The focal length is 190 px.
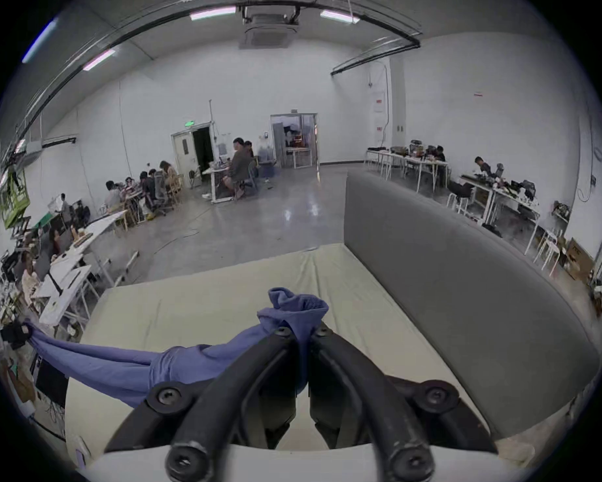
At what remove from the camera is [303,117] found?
18.820ft

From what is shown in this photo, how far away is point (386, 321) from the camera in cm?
72.2

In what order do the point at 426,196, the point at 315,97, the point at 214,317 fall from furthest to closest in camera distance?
the point at 315,97
the point at 426,196
the point at 214,317

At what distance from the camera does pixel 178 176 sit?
15.092ft

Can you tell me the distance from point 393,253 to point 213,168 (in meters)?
4.034

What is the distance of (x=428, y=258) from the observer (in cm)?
56.7

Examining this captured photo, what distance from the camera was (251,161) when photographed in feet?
11.943

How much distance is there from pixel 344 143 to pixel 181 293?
732.7 cm

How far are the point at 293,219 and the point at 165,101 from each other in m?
6.218

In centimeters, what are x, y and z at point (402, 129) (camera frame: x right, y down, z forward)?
(378.9, -416.5, 545.6)

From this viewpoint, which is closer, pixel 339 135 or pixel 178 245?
pixel 178 245

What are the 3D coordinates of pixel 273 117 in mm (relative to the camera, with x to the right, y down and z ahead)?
(-931, -4233, 5465)

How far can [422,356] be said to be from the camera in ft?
1.776

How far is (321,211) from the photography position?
9.982 feet

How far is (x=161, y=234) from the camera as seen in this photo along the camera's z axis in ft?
9.135

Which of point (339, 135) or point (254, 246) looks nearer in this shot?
point (254, 246)

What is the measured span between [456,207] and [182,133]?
25.808 ft

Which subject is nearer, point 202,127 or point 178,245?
point 178,245

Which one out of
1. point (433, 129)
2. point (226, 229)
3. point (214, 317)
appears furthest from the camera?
point (433, 129)

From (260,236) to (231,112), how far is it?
5.114 m

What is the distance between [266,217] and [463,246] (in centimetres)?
278.5

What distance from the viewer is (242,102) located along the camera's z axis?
4.815 m

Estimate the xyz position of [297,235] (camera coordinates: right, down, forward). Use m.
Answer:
(-0.047, -0.072, 2.415)
